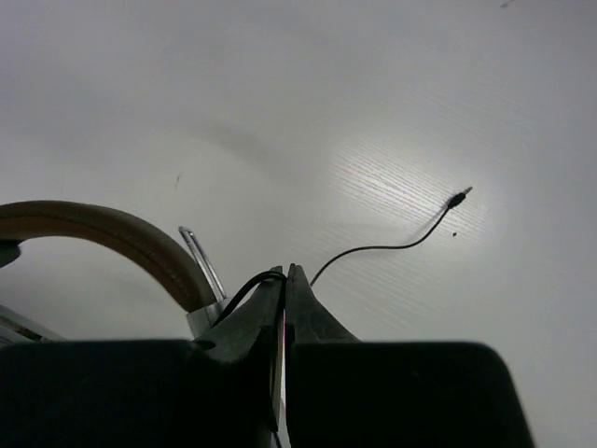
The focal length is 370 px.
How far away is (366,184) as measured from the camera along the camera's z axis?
36.5cm

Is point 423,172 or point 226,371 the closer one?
point 226,371

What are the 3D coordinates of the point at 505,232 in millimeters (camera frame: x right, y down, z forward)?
(203, 6, 363)

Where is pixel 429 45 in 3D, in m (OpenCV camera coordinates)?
(0.133, -0.187, 0.377)

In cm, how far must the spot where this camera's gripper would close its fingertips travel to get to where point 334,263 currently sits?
21.4

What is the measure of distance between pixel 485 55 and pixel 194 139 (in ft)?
1.017

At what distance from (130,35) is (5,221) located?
0.308 meters

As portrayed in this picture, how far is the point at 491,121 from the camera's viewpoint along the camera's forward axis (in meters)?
0.371

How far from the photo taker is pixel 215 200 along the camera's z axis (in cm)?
36.3

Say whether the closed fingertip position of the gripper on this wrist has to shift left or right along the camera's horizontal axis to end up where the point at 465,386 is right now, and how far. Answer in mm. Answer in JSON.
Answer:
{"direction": "right", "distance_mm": 19}

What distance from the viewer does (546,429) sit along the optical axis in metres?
0.349

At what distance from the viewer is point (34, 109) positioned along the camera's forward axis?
1.205 ft

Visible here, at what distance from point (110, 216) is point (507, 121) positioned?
381 mm

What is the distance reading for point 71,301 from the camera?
0.353 metres

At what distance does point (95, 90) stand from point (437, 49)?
13.82 inches

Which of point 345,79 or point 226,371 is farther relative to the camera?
point 345,79

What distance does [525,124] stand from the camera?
1.219 ft

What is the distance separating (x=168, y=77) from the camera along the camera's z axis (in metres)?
0.371

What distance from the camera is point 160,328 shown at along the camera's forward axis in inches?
13.88

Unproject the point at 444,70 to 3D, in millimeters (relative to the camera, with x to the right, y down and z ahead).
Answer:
(148, -160, 375)

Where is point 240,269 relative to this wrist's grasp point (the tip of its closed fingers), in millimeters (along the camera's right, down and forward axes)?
(-53, 22, 209)

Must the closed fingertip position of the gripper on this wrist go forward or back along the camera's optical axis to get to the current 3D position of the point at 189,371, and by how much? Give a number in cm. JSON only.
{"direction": "back", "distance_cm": 11.5}

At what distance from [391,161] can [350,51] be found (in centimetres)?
12.0

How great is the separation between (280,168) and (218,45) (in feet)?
0.469
